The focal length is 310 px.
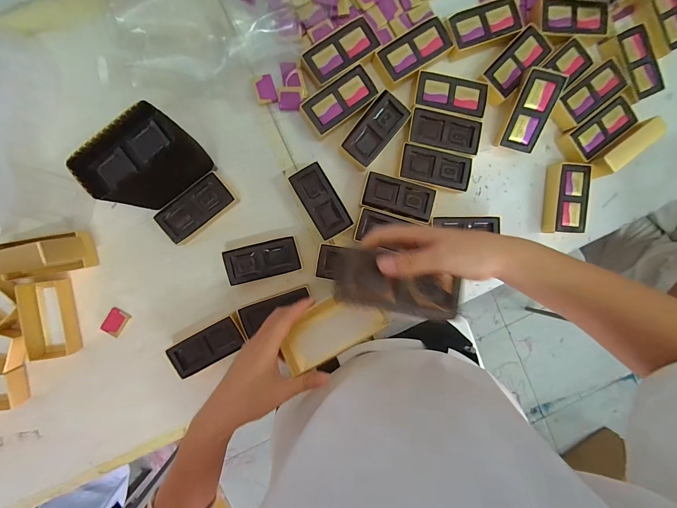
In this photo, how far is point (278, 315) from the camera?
0.326 meters

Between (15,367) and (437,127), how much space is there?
0.745 m

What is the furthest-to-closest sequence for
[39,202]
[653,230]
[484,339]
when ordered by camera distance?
[484,339] → [653,230] → [39,202]

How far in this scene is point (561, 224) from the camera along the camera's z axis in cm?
50.6

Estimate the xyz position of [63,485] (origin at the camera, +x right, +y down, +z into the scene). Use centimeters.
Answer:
(-45.6, 38.4, 51.0)

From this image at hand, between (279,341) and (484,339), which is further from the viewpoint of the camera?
(484,339)

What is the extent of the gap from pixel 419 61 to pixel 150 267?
0.525 meters

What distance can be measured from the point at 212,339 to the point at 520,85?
62.1 cm

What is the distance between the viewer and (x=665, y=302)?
0.750ft

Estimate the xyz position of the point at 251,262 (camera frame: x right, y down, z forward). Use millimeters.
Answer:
(-136, 14, 480)

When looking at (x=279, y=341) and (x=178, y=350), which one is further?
(x=178, y=350)

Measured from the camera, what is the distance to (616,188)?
1.752ft

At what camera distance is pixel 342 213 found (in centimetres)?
47.9

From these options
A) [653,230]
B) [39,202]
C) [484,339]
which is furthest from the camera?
[484,339]

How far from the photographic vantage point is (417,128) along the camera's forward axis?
0.482 meters

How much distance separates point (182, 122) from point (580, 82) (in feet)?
2.087

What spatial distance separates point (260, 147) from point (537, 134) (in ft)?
1.436

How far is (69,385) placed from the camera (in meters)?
0.492

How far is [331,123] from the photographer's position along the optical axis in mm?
476

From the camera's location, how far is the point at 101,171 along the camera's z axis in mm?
359

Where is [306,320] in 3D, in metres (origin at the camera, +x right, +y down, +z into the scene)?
(-0.038, 0.079, 0.365)

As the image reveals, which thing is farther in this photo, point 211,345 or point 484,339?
point 484,339

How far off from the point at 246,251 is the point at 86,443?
0.426m
